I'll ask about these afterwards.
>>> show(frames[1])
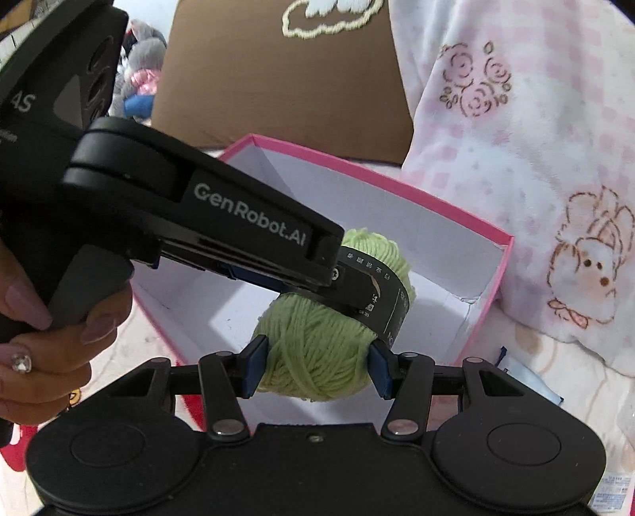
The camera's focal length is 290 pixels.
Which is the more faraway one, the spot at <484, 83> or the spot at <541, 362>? the spot at <541, 362>
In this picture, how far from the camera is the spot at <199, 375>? roughly 3.4 inches
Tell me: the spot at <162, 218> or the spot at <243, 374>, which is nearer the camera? the spot at <162, 218>
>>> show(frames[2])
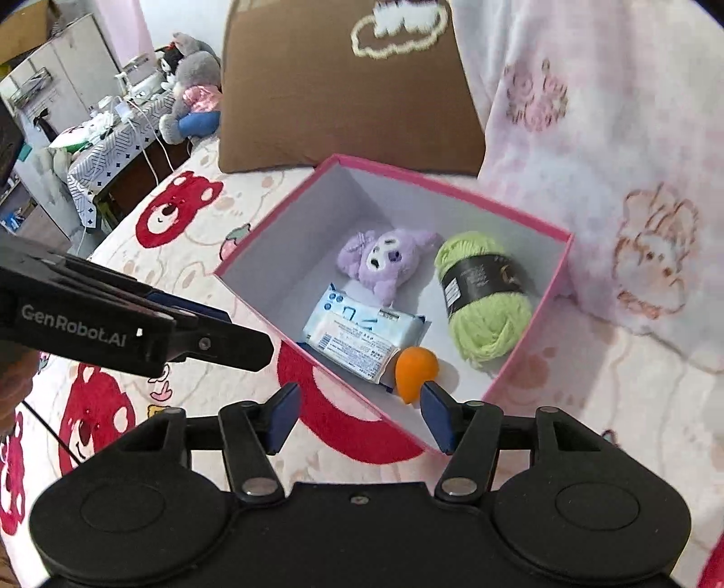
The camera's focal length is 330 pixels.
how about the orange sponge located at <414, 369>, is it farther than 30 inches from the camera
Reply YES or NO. NO
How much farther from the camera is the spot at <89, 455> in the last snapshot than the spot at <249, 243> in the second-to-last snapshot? 11.4 inches
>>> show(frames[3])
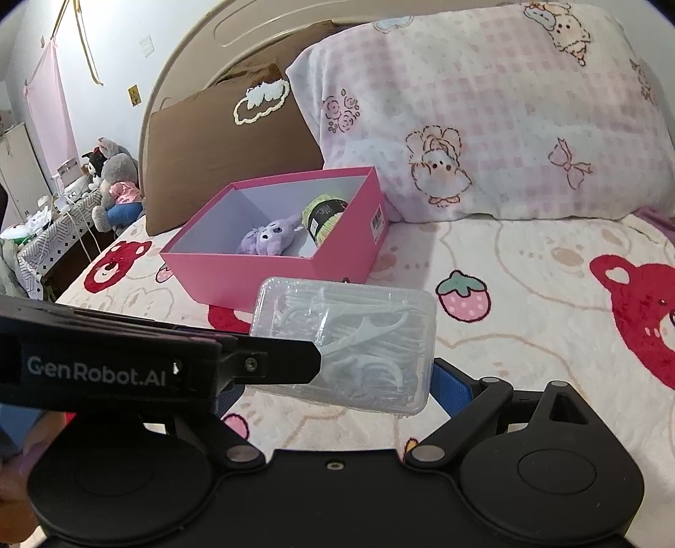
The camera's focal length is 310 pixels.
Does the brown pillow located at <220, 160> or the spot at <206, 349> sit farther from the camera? the brown pillow located at <220, 160>
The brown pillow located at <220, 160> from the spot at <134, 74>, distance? roughly 31.2 inches
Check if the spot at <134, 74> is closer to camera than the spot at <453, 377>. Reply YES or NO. NO
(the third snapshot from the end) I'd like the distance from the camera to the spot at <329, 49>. roughly 11.3 inches
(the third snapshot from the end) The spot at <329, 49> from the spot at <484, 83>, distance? roughly 7.9 inches
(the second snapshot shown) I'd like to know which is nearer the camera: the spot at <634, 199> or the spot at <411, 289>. the spot at <634, 199>
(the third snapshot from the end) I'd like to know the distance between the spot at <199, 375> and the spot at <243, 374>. roughly 0.7 inches
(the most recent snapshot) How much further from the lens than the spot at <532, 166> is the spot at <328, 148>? roughly 5.9 inches
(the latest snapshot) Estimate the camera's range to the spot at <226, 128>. roughly 24.3 inches
